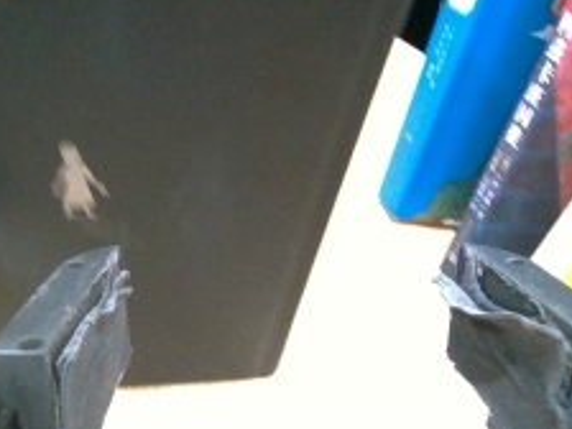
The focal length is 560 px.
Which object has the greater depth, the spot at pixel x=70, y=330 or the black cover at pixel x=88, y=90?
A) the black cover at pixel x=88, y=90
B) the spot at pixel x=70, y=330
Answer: A)
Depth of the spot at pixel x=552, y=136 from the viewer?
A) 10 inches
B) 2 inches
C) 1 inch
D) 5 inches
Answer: A)
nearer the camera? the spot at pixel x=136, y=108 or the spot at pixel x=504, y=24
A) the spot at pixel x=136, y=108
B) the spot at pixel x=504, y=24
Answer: A)
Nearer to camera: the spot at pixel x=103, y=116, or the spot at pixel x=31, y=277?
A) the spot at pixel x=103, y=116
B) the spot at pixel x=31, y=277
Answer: A)
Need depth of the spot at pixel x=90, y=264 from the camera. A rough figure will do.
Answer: 3 inches
